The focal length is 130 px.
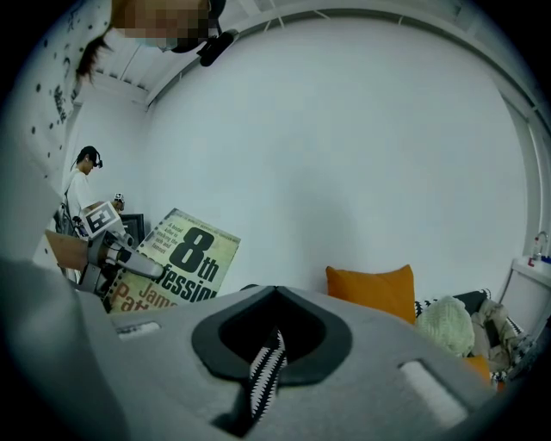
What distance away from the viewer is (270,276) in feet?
1.911

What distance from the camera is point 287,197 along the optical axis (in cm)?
52.4

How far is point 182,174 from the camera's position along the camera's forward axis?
74.7 centimetres

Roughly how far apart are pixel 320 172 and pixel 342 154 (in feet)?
0.357

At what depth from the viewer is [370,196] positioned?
41.1 centimetres

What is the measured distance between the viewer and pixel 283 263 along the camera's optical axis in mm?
555

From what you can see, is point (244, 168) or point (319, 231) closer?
point (319, 231)

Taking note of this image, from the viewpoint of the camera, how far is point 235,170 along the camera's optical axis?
1.969 ft

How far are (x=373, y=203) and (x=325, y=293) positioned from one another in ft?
1.336

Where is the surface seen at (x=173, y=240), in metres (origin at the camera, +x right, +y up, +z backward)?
(-0.203, -0.038, -0.208)

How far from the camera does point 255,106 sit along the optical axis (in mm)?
533

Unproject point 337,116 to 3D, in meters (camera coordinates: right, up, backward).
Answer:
(0.237, 0.422, -0.417)

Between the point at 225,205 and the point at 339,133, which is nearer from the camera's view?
the point at 339,133

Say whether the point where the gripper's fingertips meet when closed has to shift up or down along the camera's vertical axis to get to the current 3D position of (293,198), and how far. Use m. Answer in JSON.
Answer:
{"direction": "up", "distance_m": 0.144}

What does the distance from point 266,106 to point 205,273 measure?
726 mm

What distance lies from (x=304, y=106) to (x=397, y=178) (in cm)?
48.2

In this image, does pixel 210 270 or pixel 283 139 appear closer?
pixel 210 270

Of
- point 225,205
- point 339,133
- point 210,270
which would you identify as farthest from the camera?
point 225,205

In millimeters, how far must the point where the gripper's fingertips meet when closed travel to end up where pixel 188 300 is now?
162

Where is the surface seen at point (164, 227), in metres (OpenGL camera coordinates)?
(-0.231, -0.014, -0.213)

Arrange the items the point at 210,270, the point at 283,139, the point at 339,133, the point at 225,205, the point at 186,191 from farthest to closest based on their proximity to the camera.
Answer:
the point at 186,191 → the point at 225,205 → the point at 283,139 → the point at 339,133 → the point at 210,270

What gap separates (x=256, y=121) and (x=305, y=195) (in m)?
0.443

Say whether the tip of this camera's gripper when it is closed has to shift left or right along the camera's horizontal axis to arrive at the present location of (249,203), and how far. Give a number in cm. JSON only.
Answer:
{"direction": "left", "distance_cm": 13.2}

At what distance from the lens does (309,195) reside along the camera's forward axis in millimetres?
493

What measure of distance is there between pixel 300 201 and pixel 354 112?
1.444 feet

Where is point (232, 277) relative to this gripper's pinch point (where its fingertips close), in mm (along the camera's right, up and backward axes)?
(-248, -259, -554)

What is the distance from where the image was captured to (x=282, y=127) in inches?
19.67
